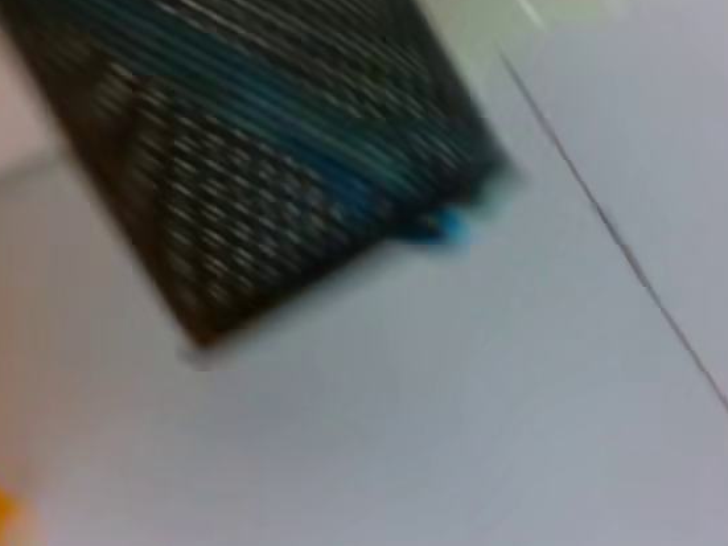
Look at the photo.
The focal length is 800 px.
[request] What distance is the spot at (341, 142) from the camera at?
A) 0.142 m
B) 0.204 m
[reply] A)
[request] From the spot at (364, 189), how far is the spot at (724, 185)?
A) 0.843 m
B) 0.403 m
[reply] B)
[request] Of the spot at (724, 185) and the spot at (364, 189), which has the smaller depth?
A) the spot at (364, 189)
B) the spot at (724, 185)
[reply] A)
